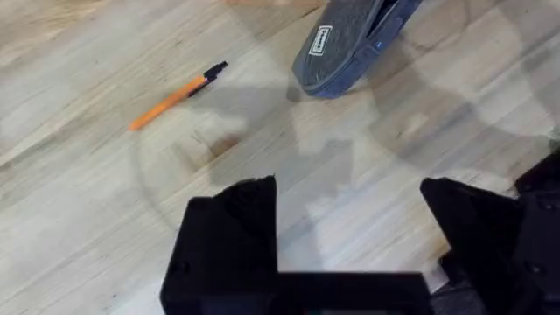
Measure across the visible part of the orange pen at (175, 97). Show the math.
True size: about 14.8 cm
Edges: (129, 128), (227, 65)
Size in pixels = sqrt((227 - 129)^2 + (128 - 65)^2) = 117 px
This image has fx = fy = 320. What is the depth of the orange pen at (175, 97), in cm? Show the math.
Depth = focal length * true size / size in pixels = 320 * 14.8 / 117 = 40.5 cm
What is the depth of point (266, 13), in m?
0.417
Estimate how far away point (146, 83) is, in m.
0.402
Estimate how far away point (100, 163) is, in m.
0.403
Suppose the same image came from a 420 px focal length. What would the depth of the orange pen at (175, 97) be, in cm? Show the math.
Depth = focal length * true size / size in pixels = 420 * 14.8 / 117 = 53.1 cm
